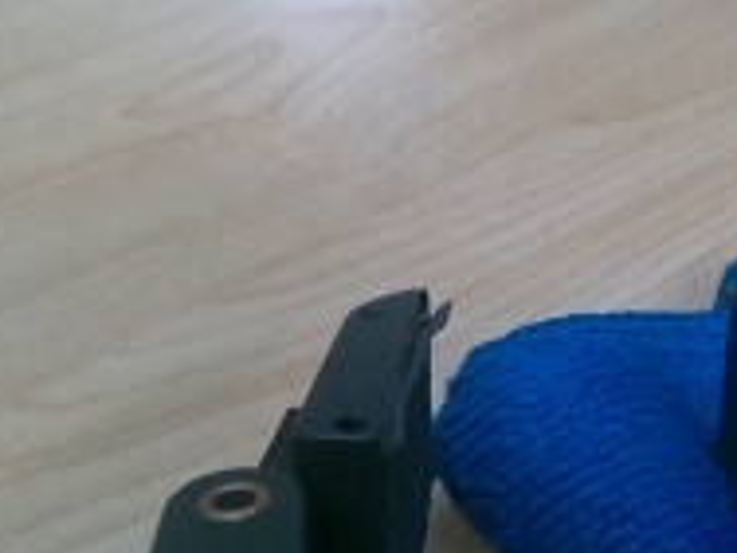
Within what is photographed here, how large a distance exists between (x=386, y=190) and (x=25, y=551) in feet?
0.280

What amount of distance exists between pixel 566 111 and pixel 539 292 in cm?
4.9

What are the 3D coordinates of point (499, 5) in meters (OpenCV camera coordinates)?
(0.031, -0.064, 0.200)

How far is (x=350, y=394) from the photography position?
0.260 ft

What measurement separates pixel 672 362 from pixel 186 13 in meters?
0.130

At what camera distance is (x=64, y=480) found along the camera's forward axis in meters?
0.131

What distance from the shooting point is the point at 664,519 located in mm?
90

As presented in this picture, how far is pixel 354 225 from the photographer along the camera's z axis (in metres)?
0.160

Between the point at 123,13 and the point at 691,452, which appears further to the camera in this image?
the point at 123,13

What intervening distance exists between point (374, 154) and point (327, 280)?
31 mm

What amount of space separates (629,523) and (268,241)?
0.088m

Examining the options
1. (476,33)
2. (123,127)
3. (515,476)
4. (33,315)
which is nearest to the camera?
(515,476)

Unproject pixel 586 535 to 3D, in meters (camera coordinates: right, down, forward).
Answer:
(0.024, 0.029, 0.091)

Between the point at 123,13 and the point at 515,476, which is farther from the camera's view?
the point at 123,13

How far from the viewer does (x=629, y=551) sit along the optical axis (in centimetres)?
8.9

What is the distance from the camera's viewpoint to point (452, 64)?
0.614 feet

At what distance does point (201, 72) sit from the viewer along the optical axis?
18.2 cm

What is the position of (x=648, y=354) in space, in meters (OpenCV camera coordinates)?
(0.041, 0.011, 0.119)

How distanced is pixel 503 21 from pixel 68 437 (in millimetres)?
129

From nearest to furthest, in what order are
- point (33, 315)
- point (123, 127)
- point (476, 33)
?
point (33, 315), point (123, 127), point (476, 33)

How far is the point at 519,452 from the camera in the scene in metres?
0.098

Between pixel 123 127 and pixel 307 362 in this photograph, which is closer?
pixel 307 362

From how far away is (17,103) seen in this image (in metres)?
0.175
